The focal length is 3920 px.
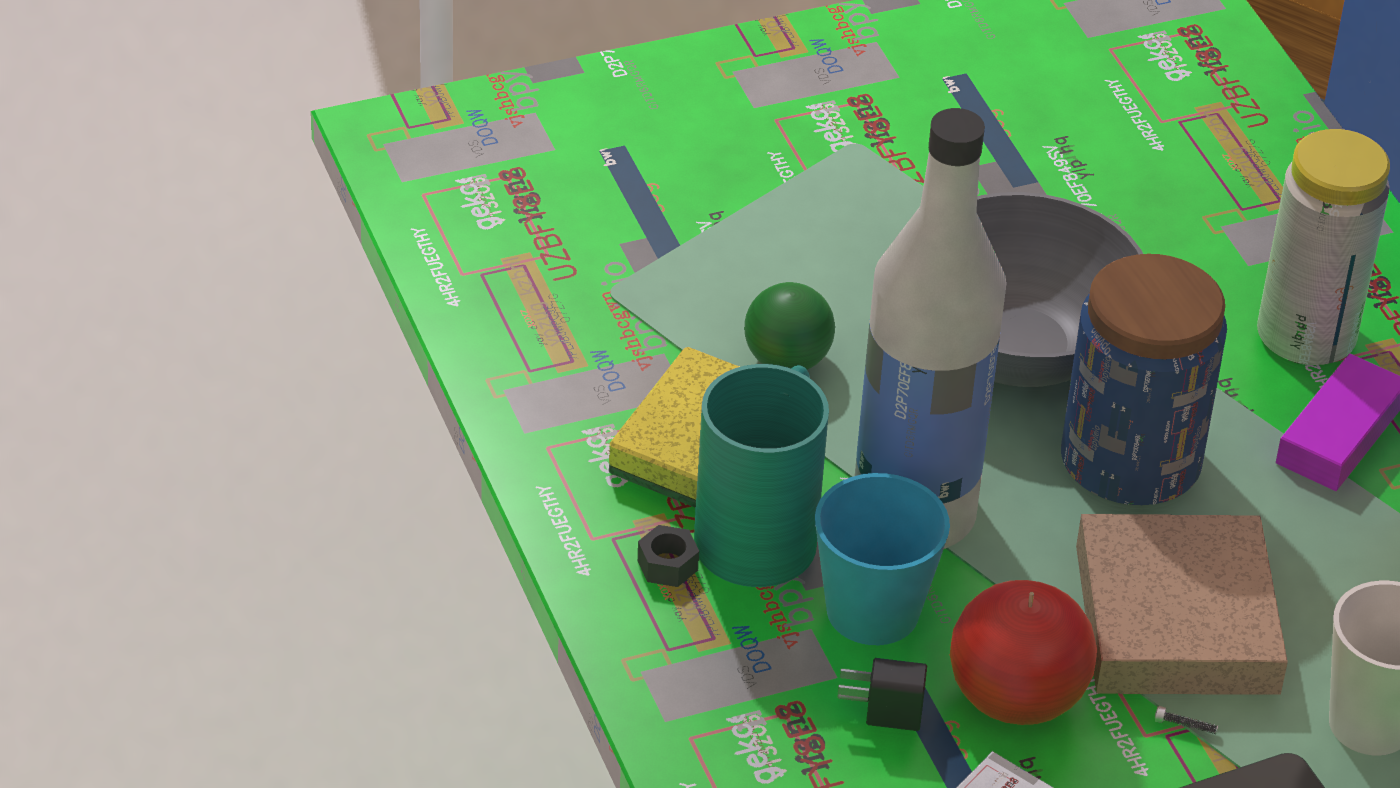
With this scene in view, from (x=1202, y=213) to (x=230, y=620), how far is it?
0.943m

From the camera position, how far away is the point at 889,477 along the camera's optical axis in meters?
2.287

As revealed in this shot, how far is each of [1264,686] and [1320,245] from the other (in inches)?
11.81

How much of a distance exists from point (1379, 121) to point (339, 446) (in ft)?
3.013

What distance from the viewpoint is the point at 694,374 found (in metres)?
2.414

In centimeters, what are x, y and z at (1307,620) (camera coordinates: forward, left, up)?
(232.0, -36.0, -13.4)

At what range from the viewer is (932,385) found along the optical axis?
88.65 inches

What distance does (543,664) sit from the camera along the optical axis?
3.114 m

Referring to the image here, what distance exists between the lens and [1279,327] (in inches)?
97.14

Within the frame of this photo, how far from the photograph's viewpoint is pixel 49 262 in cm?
343.1

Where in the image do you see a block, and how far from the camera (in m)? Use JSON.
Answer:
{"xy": [1341, 422], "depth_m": 2.410}

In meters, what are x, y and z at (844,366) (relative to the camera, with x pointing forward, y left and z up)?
(2.462, -0.091, 0.017)

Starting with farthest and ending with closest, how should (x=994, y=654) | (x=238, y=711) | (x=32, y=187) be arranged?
(x=32, y=187)
(x=238, y=711)
(x=994, y=654)

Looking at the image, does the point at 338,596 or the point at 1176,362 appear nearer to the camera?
the point at 1176,362

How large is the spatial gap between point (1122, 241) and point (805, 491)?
1.048 feet

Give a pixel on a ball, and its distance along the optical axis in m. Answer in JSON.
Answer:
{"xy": [789, 326], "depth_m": 2.416}

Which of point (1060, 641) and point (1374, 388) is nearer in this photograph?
point (1060, 641)

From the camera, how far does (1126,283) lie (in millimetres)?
2324

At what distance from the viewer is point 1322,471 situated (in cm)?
239.5
